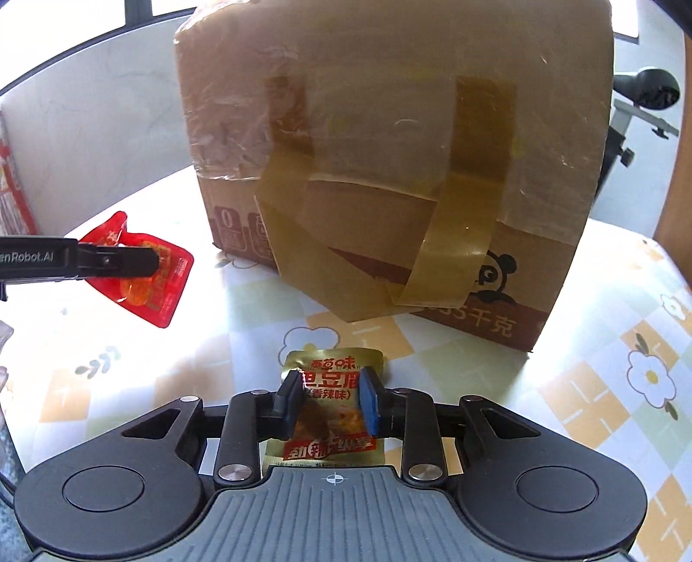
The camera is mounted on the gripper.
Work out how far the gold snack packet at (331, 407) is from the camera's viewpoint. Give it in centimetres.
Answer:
approximately 12.7 cm
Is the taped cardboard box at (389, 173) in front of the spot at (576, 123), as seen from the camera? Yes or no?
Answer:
no
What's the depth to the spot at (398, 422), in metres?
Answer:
approximately 0.092 m
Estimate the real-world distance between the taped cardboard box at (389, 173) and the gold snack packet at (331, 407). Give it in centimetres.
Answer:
approximately 12.0 cm
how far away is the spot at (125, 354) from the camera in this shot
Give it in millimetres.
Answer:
approximately 206 mm
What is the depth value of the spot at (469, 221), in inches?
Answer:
approximately 5.4 in
